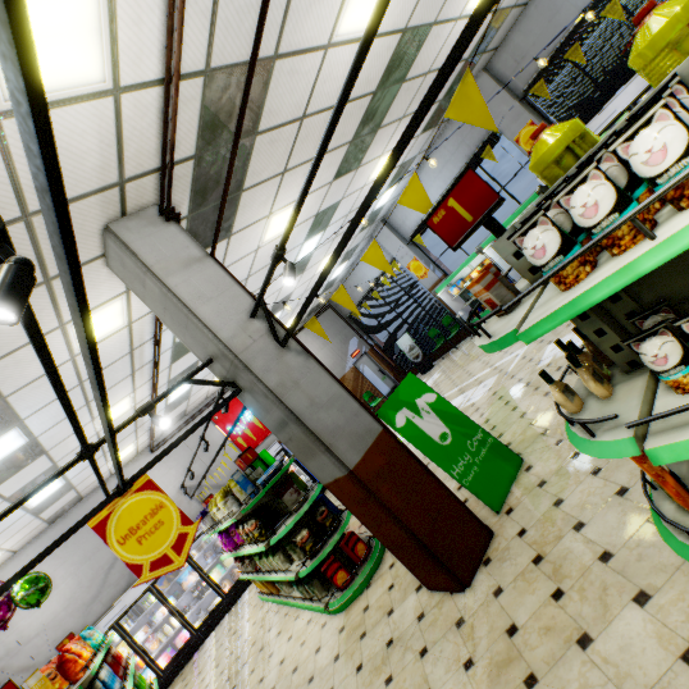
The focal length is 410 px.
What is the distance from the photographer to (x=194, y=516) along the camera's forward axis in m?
12.1

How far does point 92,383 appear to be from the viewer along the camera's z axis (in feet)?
5.12

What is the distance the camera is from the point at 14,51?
565 mm

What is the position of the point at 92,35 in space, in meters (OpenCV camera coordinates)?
(-1.67, -2.04, 2.72)

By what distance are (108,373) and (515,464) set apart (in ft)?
20.4

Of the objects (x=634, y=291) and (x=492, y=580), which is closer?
(x=634, y=291)

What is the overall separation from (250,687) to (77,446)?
17.6 feet

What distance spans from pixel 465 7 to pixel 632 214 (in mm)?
7734

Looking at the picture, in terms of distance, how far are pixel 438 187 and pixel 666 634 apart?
12.0 meters

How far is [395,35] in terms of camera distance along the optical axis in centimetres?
574

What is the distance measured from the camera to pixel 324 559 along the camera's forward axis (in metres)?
5.85

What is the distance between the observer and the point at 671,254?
3.44ft

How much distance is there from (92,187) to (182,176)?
1.05 m

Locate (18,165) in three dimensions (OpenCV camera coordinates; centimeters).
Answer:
(-238, -130, 296)

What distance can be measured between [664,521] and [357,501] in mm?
2693

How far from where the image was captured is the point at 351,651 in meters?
4.54

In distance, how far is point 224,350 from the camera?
13.2 ft

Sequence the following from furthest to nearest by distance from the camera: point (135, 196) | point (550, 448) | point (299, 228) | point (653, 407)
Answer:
1. point (299, 228)
2. point (550, 448)
3. point (135, 196)
4. point (653, 407)

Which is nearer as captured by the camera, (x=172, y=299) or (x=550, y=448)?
(x=172, y=299)

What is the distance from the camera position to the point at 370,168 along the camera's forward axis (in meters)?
9.14

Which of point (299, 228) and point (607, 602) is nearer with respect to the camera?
point (607, 602)

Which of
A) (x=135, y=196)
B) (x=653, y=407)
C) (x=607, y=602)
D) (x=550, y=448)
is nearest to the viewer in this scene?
(x=653, y=407)

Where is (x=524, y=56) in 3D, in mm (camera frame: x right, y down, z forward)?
(4062, -6496, 9577)
